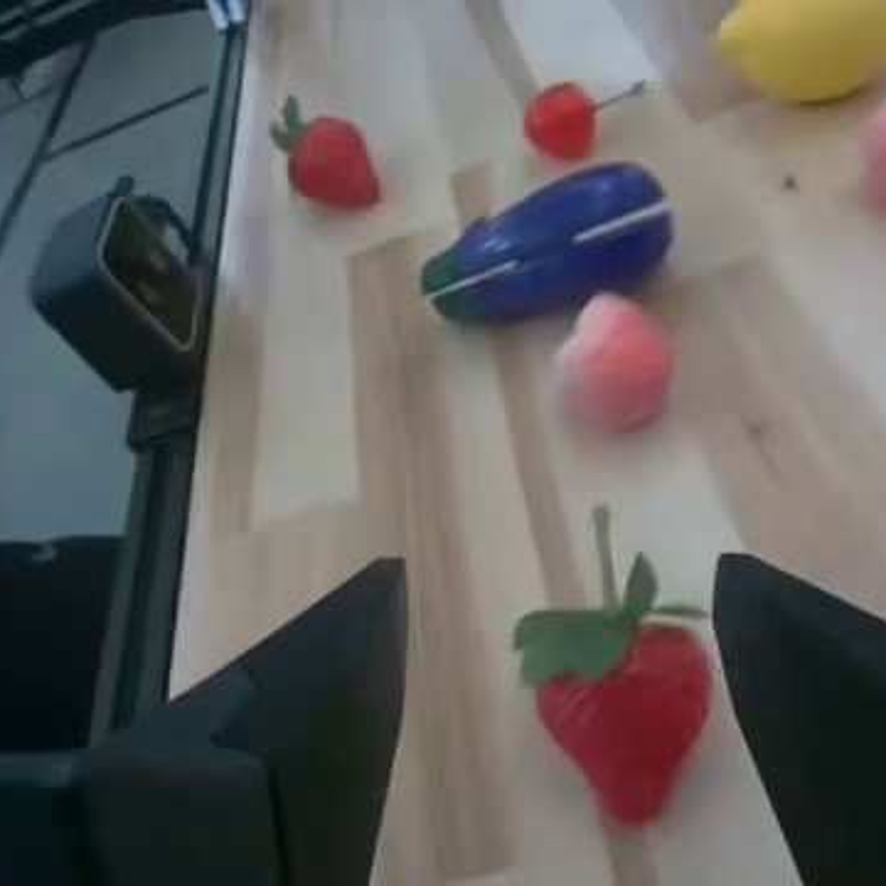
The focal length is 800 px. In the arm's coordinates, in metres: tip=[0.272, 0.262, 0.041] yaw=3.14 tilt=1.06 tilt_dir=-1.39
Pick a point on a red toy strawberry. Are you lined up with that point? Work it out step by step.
Red toy strawberry: at (614, 665)
Going straight down, the gripper lands at: (609, 671)
Gap right in the image: about 0.001 m
Gap up in the image: about 0.000 m
Image right, in the arm's axes = (cos(yaw), sin(yaw)) = (cos(3.14), sin(3.14)) = (-1.000, 0.002)
Image up, in the arm's axes = (-sin(yaw), cos(yaw)) = (-0.002, -1.000)
Move = gap right * image right + gap up * image up = 0.001 * (-1.000, 0.002) + 0.000 * (-0.002, -1.000) = (-0.001, 0.000) m
New position = tip + move = (0.272, 0.262) + (-0.001, 0.000) = (0.271, 0.262) m
Length of the move = sqrt((-0.001)^2 + 0.000^2) = 0.001 m
Lined up (within 0.02 m)? 0.001 < 0.02, so yes
